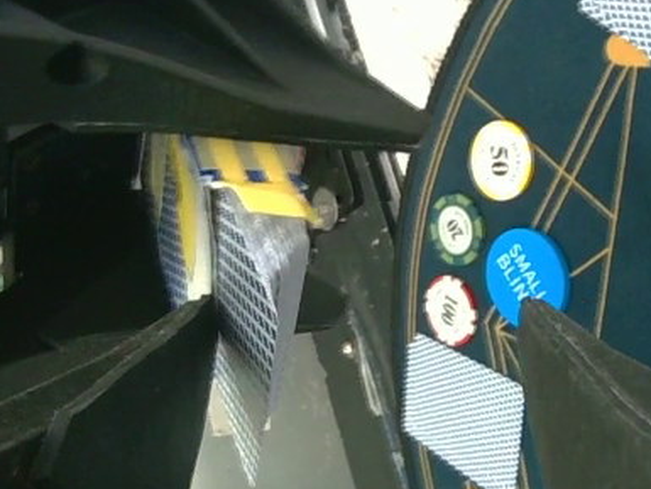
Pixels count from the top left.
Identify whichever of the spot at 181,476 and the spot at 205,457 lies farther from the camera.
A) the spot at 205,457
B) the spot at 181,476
A)
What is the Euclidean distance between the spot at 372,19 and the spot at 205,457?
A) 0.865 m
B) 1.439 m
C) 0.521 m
C)
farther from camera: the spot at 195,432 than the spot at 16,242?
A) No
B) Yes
A)
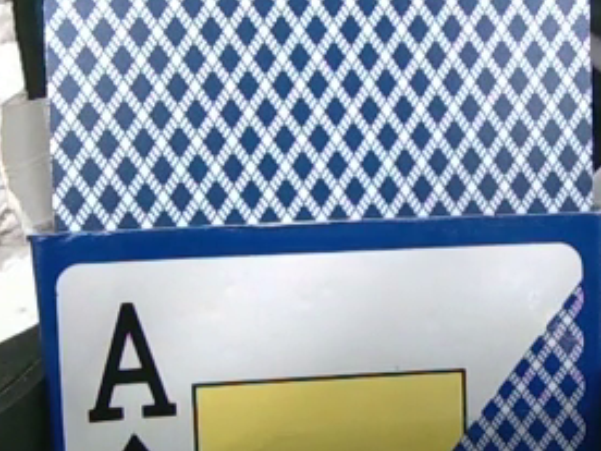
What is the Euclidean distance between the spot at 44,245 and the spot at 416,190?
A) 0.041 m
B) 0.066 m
A)
